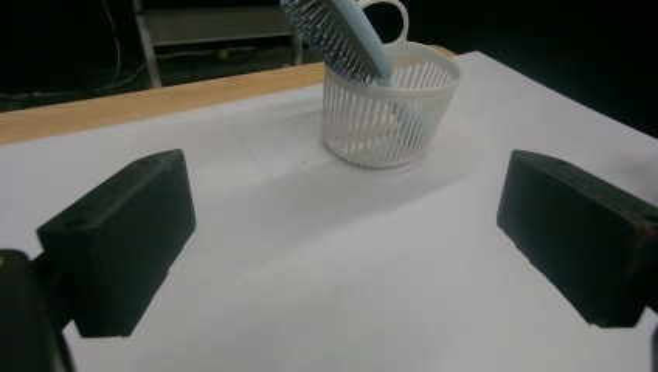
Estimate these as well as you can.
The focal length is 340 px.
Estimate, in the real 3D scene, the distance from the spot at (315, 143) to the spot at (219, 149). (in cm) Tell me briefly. As the crow flies, the spot at (315, 143) to the spot at (219, 149) is 10.1 cm.
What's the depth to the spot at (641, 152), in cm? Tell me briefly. Looking through the camera, the spot at (641, 152) is about 44.8 cm away.
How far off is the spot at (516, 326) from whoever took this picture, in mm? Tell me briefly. The range from the camera to the spot at (516, 326) is 241 mm.
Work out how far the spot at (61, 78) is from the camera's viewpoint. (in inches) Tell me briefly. The estimated depth of the spot at (61, 78) from the camera is 53.8 in.
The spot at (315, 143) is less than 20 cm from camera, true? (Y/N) N
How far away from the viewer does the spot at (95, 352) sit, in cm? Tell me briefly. The spot at (95, 352) is at a depth of 19.1 cm.
